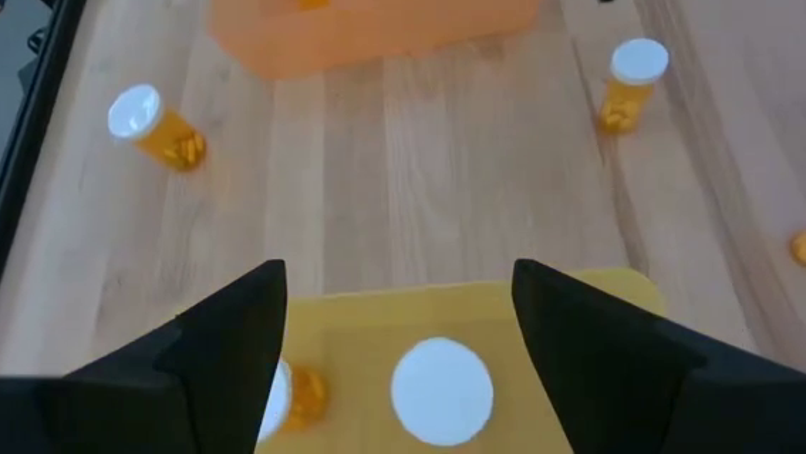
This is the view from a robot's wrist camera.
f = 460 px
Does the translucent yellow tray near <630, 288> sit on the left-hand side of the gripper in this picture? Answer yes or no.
no

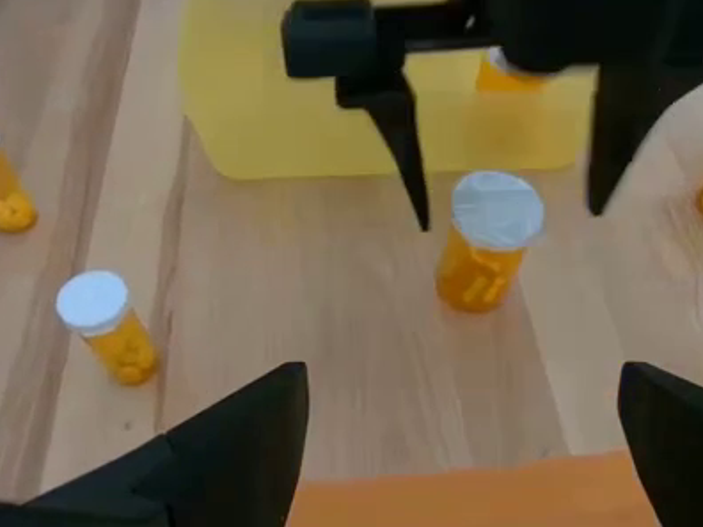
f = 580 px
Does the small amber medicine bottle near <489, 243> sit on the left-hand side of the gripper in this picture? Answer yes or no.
no

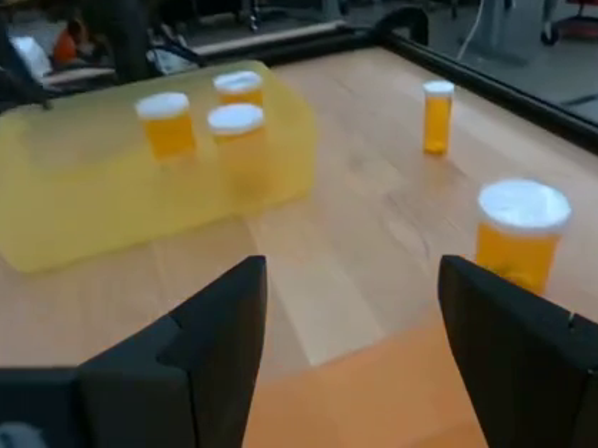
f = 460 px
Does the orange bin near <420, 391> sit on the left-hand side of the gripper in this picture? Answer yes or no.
no

